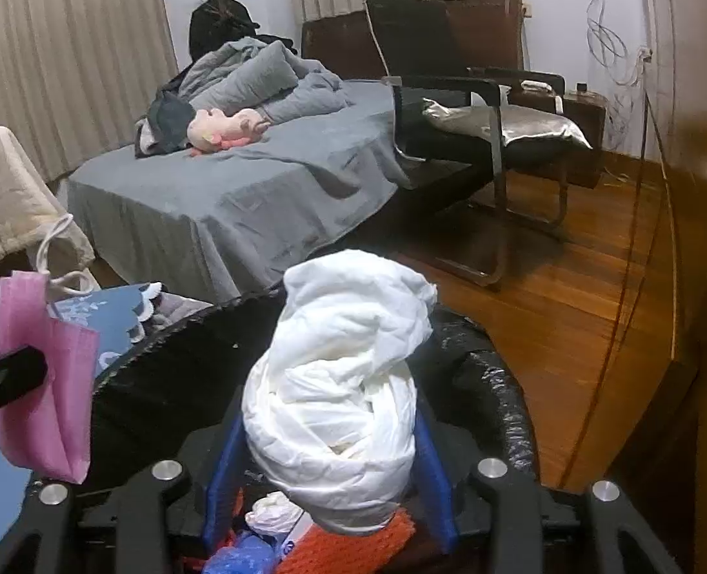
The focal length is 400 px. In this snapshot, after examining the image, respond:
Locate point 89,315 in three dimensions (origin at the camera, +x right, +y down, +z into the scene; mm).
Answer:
(-316, 33, 399)

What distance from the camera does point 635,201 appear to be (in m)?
1.621

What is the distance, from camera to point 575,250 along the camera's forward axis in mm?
1326

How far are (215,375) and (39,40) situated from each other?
9.383ft

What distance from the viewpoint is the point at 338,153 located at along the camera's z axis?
3.654 ft

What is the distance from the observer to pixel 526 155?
0.960 meters

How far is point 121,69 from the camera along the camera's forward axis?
2.163 metres

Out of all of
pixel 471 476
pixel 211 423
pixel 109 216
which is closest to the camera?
pixel 471 476

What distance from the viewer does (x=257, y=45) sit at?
1.499 m

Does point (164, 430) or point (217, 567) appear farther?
point (164, 430)

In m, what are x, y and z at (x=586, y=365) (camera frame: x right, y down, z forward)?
(0.600, 0.198, 0.878)

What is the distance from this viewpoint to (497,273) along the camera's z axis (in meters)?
1.160

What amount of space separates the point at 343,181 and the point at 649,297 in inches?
35.82

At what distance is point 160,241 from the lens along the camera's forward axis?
105.1 cm

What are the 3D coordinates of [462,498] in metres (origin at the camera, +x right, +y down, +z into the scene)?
(0.023, 0.044, 0.073)

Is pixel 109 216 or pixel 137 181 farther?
pixel 109 216

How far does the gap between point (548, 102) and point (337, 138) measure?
36.33 inches

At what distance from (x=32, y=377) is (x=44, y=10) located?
3022 millimetres

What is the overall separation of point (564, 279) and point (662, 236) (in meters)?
0.906

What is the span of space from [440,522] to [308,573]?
249 mm

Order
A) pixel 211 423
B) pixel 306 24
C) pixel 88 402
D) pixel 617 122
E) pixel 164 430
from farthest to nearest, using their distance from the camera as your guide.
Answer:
pixel 306 24 > pixel 617 122 > pixel 211 423 > pixel 164 430 > pixel 88 402

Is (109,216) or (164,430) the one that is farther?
(109,216)

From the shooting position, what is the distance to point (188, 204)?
2.827ft
